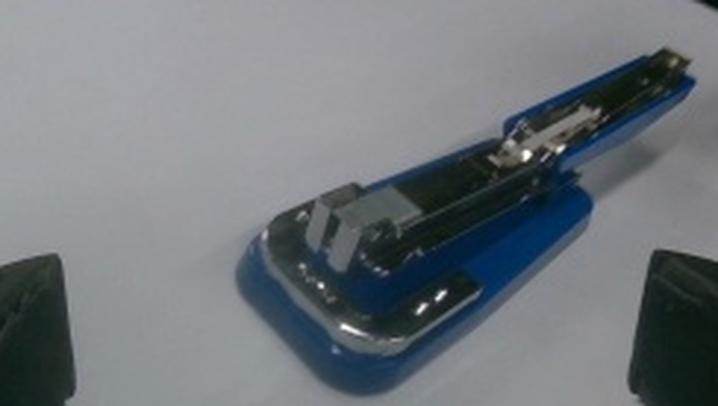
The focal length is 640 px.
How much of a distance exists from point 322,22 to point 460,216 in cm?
17.2

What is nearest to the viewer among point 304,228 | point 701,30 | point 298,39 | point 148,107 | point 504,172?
point 304,228

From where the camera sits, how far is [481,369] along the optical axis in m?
0.183

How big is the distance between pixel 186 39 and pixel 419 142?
11.3 centimetres

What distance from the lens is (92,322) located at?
161mm

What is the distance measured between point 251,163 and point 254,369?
0.087 metres

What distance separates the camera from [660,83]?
0.896 ft

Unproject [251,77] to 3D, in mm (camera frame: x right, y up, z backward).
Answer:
(-46, 53, -271)

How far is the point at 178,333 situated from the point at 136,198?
0.055 m

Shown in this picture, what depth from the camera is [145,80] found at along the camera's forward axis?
0.249 metres

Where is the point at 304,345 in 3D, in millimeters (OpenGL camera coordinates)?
(-15, -38, -167)

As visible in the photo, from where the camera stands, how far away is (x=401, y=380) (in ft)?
0.562

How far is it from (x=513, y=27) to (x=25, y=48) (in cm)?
26.0

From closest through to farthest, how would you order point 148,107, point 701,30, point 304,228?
1. point 304,228
2. point 148,107
3. point 701,30

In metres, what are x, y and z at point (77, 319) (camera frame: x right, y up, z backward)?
(-0.074, -0.031, -0.160)

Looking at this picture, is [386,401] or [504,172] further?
[504,172]

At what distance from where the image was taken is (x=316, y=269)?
17.0 cm

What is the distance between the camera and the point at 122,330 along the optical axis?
161 mm

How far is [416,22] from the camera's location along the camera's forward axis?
1.166 feet

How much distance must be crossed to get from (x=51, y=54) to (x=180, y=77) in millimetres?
52

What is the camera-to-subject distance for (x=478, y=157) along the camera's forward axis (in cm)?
20.6

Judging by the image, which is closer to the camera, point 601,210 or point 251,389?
point 251,389

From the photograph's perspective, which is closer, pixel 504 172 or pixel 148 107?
pixel 504 172
